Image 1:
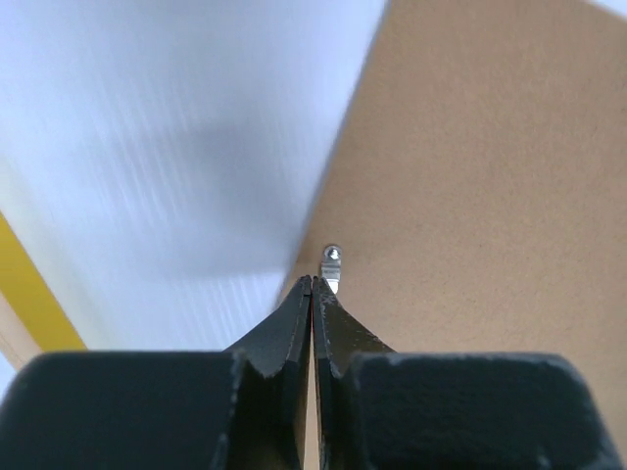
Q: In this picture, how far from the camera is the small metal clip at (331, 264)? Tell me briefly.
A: 16.8 centimetres or so.
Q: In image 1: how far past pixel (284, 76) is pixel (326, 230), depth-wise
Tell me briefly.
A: Estimated 3.4 centimetres.
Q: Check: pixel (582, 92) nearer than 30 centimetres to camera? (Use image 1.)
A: Yes
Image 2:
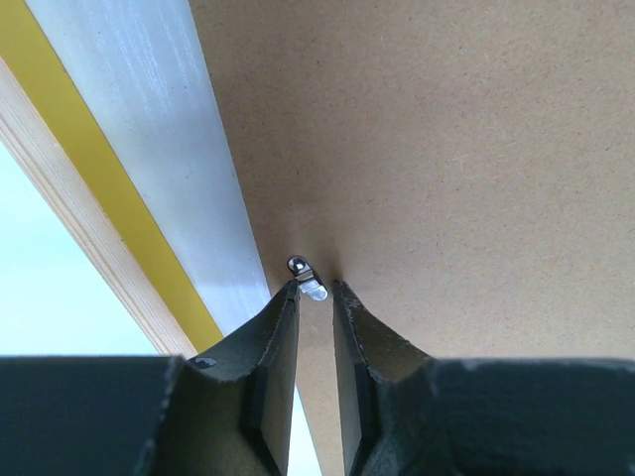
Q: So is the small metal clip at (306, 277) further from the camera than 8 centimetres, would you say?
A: Yes
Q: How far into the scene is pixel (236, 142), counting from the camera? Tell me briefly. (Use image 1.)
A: Pixel (236, 142) sits about 13.8 centimetres away.
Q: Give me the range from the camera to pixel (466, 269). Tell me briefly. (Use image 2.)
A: Somewhere near 14.0 centimetres.
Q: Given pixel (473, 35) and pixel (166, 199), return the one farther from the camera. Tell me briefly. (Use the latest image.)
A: Pixel (166, 199) lies farther out.
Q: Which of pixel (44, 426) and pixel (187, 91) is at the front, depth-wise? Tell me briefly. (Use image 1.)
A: Pixel (44, 426), by the look of it.
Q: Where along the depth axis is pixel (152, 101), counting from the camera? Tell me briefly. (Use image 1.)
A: 12.9 centimetres, roughly.
